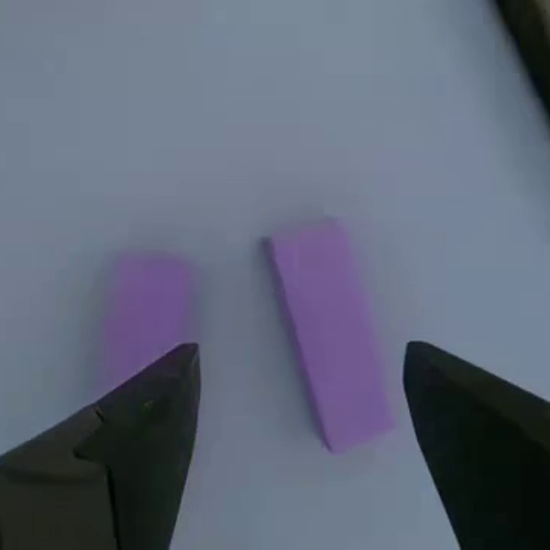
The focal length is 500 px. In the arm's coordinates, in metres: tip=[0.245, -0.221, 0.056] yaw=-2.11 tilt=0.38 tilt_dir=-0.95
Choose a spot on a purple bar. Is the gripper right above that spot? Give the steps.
Purple bar: pixel (339, 358)
Going straight down, the gripper lands at: (252, 326)
Error right in the image ≈ 0.031 m
Error up in the image ≈ -0.012 m
Image right, in the arm's axes = (cos(yaw), sin(yaw)) = (cos(-2.11), sin(-2.11)) = (-0.513, -0.858)
Image up, in the arm's axes = (-sin(yaw), cos(yaw)) = (0.858, -0.513)
Move = error right × image right + error up × image up = 0.031 × (-0.513, -0.858) + (-0.012) × (0.858, -0.513) = (-0.026, -0.020) m
New position = tip + move = (0.245, -0.221) + (-0.026, -0.020) = (0.219, -0.241) m
Length of the move = √((-0.026)² + (-0.020)²) = 0.033 m
Lined up (within 0.02 m)? 0.033 ≥ 0.02, so no
